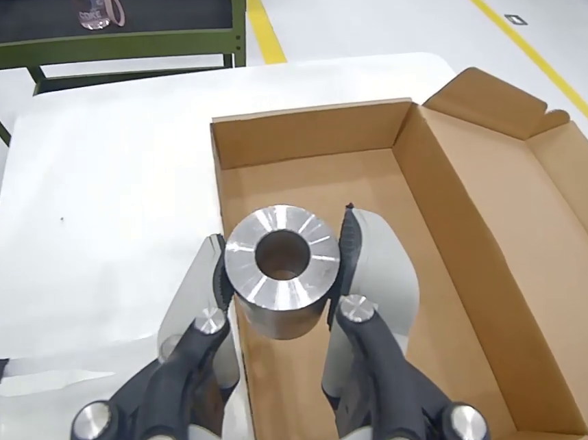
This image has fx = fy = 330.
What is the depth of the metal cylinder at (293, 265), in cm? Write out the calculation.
Physical size ≈ 3.7 cm
Edge pixels: (236, 292), (337, 246)
Apparent size = sqrt((337 - 236)^2 + (292 - 246)^2) = 111 px
Depth = focal length * physical size / apparent size = 330 * 3.7 / 111 = 11.0 cm
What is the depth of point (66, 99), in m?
0.404
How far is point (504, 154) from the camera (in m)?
0.361
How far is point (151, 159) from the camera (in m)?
0.366
